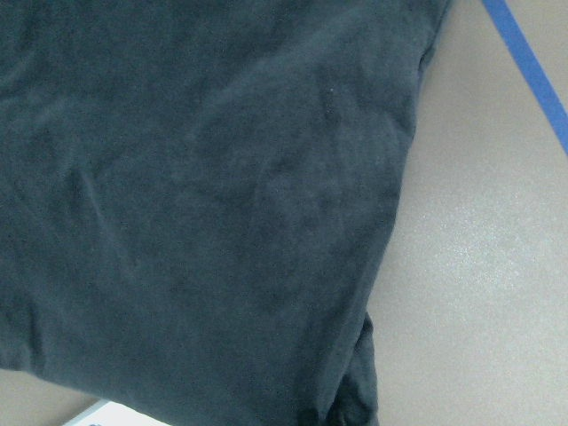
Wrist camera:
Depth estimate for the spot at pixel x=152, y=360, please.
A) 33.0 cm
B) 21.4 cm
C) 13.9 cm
B
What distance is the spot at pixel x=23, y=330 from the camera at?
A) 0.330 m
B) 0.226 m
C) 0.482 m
B
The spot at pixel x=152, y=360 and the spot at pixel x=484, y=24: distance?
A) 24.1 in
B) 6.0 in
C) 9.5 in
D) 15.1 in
C
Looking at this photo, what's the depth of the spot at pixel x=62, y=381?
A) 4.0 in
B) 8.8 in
B
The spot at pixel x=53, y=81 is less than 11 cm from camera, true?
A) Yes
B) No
B
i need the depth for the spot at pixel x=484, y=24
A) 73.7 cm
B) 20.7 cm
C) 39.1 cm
B
